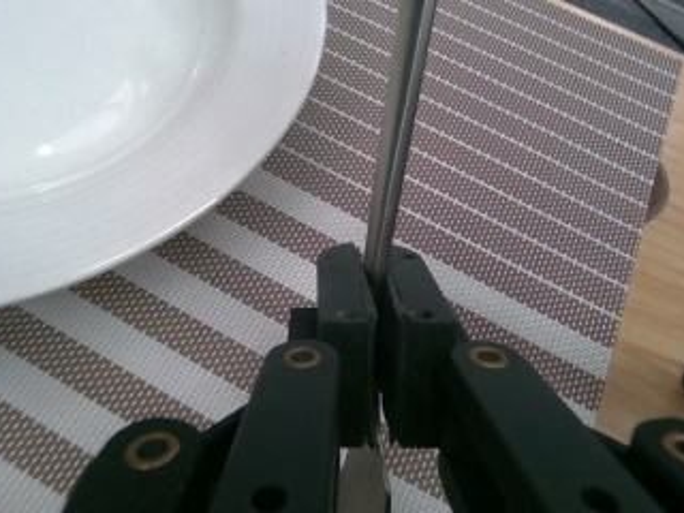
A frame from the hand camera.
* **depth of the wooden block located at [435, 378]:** wooden block not visible
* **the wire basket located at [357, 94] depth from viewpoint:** can't see any wire basket
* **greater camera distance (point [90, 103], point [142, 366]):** point [90, 103]
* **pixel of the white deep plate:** [33, 129]
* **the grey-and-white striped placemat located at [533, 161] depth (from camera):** 18.3 centimetres
